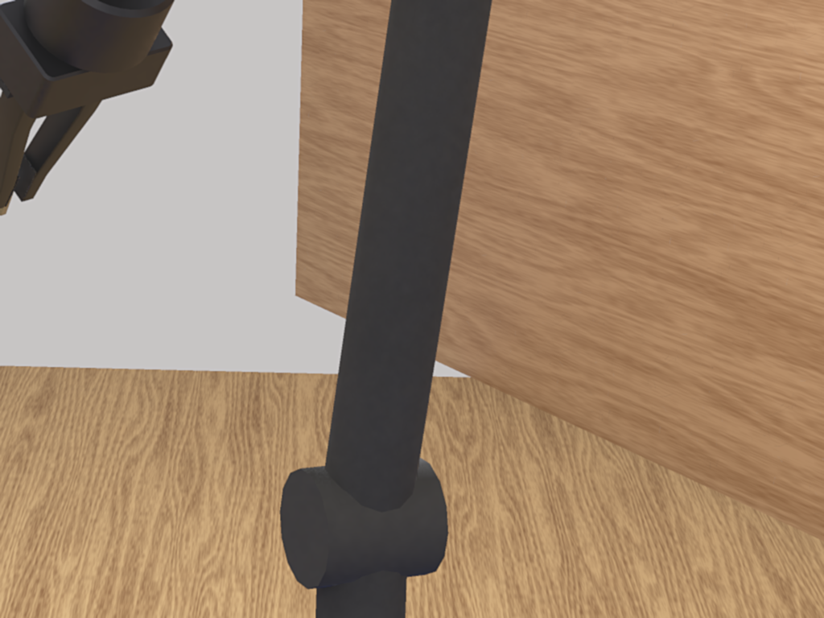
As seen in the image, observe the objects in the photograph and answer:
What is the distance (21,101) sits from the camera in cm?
162.4

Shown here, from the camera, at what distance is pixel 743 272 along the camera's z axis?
200.74 inches

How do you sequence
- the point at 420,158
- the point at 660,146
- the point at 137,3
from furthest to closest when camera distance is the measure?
the point at 660,146 → the point at 137,3 → the point at 420,158

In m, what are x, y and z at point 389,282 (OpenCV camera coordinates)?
(-0.009, -0.011, 1.253)

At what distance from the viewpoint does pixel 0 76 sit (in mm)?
1633

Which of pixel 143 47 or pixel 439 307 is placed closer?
pixel 439 307

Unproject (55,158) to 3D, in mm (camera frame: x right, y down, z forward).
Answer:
(-205, -87, 1723)

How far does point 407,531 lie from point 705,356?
3946mm

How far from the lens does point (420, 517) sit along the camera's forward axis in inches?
51.52

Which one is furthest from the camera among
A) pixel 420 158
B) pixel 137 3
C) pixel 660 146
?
pixel 660 146

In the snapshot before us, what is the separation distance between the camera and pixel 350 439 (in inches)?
50.73

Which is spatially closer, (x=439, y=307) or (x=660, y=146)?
(x=439, y=307)

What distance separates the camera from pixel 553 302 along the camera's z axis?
5643 mm

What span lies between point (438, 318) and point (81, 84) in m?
0.42

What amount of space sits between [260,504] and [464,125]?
3859mm

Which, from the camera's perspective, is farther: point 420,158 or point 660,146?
point 660,146

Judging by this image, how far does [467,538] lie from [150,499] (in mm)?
556

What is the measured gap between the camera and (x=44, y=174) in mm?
1732

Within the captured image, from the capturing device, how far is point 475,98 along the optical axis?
4.036 feet

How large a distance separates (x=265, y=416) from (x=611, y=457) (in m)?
0.67

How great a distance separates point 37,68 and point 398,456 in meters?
0.42

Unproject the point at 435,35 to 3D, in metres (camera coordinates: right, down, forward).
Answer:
(0.010, -0.110, 1.205)

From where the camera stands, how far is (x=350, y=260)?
6.34 meters
